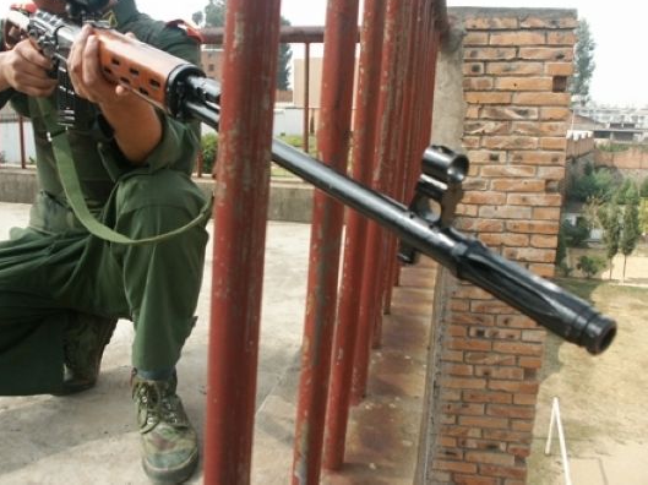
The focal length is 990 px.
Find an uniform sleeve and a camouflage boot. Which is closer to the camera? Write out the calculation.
Uniform sleeve: at (174, 129), depth ≈ 193.2 cm
Camouflage boot: at (85, 350), depth ≈ 218.0 cm
Depths: 193.2 < 218.0
Answer: uniform sleeve
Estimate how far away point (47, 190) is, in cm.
222.9
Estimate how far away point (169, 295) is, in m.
1.909
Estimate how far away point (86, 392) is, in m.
2.201
